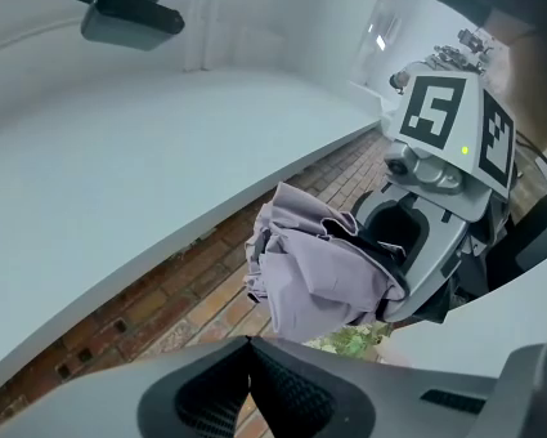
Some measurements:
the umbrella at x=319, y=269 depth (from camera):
10.3 cm
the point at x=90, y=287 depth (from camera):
26.6 cm
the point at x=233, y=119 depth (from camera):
90.2 cm
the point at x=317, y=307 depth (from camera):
10.2 cm
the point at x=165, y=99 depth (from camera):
88.9 cm
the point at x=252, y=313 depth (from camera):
47.9 cm
